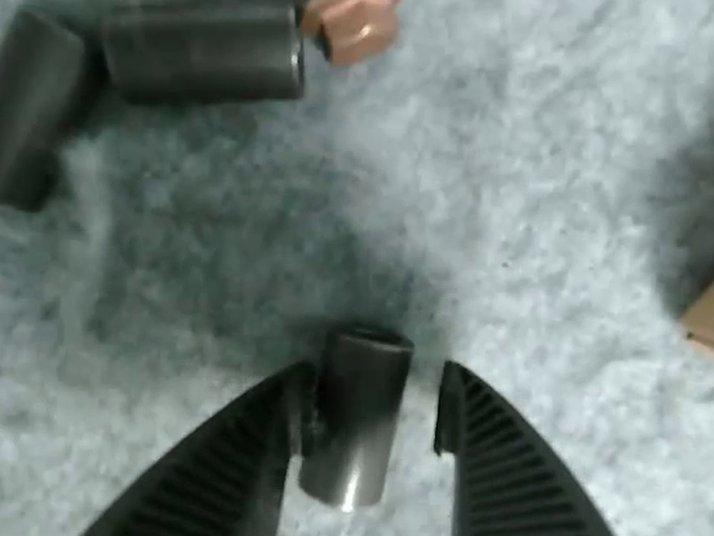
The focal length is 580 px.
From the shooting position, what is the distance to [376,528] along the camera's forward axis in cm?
12.5

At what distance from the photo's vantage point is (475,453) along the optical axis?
94mm

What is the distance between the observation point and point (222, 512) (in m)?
0.09

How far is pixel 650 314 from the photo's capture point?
0.400 feet

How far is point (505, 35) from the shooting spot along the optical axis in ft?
0.38

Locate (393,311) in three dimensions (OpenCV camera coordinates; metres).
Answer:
(0.007, 0.009, 0.120)

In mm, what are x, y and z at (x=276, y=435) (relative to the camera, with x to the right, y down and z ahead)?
(-14, 30, 103)

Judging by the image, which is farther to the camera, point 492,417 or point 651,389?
point 651,389

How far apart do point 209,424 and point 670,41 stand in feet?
0.38

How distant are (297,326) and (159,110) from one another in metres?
0.05

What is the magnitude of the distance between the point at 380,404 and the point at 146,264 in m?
0.05

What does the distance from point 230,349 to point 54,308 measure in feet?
0.12

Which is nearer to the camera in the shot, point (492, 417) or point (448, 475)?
point (492, 417)

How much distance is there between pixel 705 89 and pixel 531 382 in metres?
0.07

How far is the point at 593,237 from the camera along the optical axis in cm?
12.0

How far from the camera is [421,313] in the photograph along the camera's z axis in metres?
0.12

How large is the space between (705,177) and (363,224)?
7.1 centimetres

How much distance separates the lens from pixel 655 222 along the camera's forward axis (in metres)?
0.12

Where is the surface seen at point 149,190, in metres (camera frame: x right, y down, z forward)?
(-0.041, -0.015, 0.116)

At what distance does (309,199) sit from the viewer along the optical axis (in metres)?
0.12
